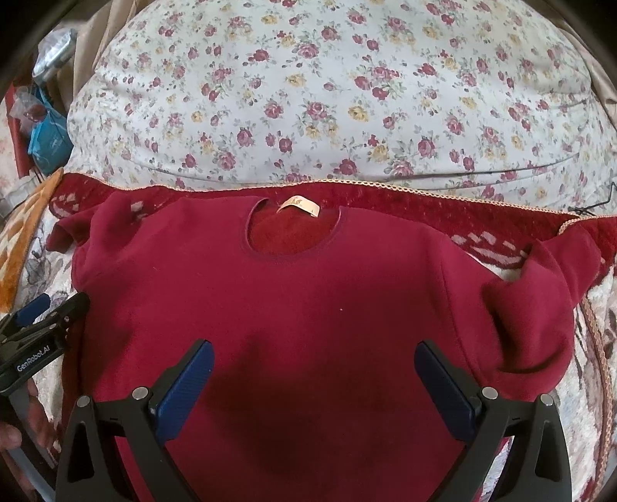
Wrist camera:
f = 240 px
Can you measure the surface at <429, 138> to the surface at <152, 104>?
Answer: roughly 50.6 centimetres
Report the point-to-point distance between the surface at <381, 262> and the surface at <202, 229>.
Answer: It's about 18.4 centimetres.
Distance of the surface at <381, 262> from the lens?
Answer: Roughly 18.9 centimetres.
